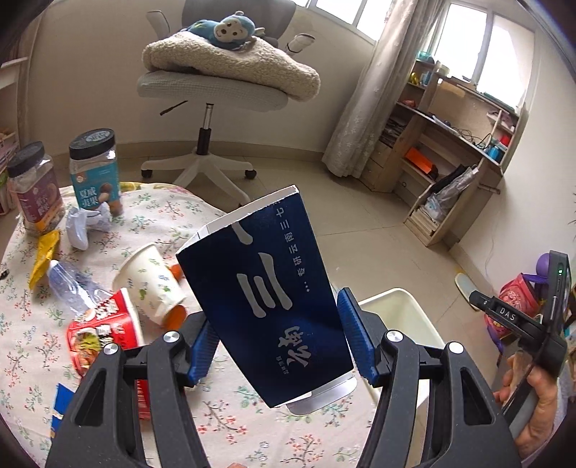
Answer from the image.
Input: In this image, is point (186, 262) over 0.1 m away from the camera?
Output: no
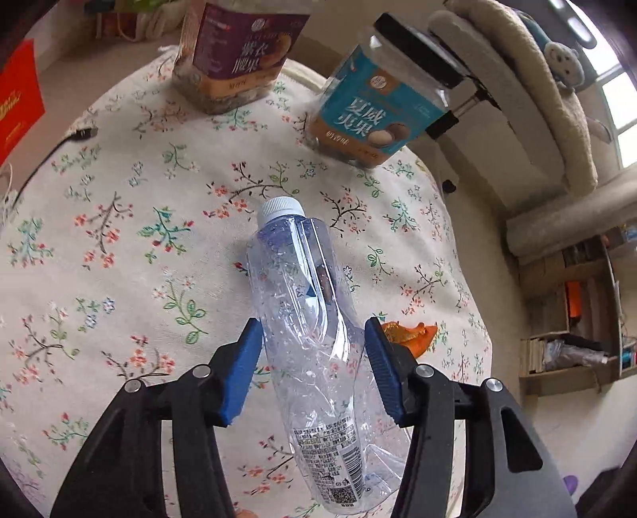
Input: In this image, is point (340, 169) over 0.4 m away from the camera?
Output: no
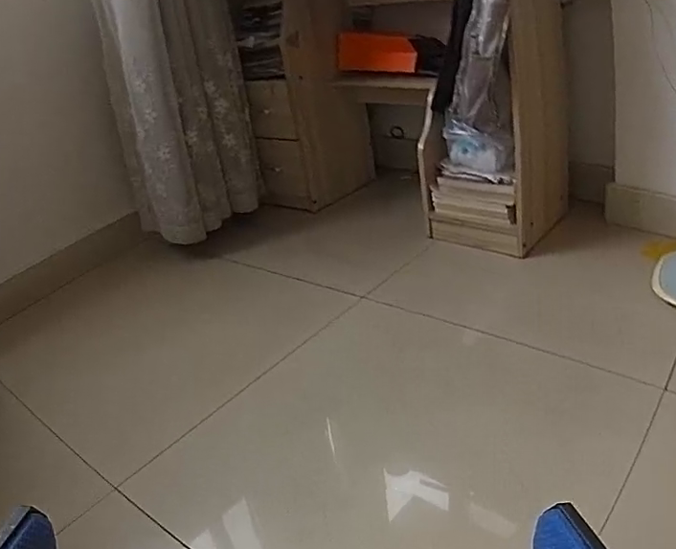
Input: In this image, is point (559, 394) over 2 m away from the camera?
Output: no
